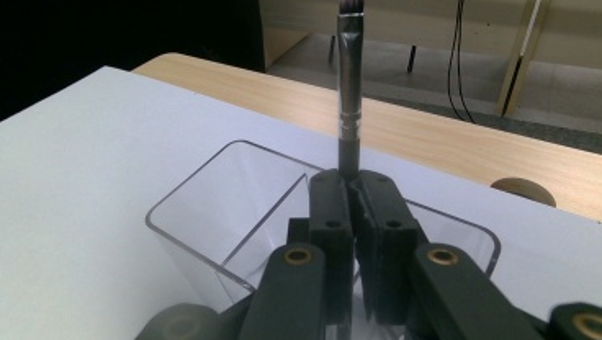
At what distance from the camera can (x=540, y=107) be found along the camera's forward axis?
1.408m

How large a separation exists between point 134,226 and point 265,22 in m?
1.560

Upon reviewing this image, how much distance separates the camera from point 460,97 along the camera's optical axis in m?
1.547

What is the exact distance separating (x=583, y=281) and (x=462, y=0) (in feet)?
3.826

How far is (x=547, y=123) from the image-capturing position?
1.336 metres

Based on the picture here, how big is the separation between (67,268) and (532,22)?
1360 millimetres

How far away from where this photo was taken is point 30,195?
32.7cm

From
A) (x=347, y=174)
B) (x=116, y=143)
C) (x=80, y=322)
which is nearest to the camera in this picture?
(x=347, y=174)

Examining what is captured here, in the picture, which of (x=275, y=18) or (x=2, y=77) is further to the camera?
(x=275, y=18)

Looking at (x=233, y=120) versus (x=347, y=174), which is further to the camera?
(x=233, y=120)

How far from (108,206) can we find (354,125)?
0.275 metres

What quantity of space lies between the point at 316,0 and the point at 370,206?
1540 mm

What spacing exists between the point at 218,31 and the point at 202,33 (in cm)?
6.5

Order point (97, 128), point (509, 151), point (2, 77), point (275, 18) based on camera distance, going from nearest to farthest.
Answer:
point (509, 151) → point (97, 128) → point (2, 77) → point (275, 18)

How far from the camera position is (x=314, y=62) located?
1.960m

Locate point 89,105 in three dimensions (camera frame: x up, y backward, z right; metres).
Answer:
(0.077, -0.436, -0.254)

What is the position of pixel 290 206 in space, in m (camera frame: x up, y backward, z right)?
(-0.016, -0.159, -0.005)

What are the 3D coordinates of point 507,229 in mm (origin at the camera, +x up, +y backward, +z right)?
(-41, -234, 141)

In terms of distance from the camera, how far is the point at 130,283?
0.245m

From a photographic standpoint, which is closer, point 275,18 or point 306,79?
point 275,18

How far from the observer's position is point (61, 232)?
288mm

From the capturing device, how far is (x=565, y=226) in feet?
0.754

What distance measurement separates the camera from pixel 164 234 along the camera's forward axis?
0.142 meters
